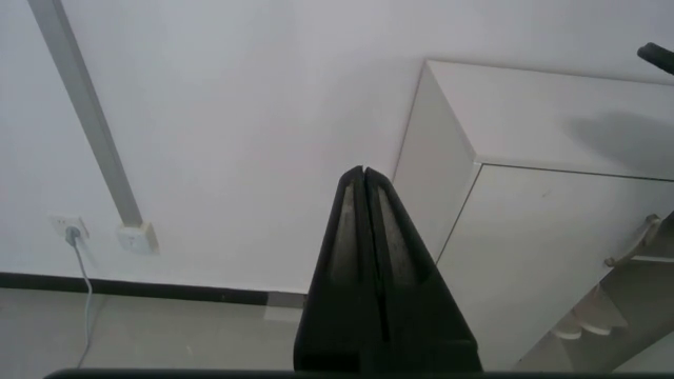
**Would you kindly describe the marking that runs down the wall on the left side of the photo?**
It is a straight grey strip running down the white wall.

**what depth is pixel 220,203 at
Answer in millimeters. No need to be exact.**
Its depth is about 725 mm.

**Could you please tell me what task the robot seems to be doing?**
Possibly opening or closing a cabinet

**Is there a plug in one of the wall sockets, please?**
Yes, a plug with a cable is in the left socket.

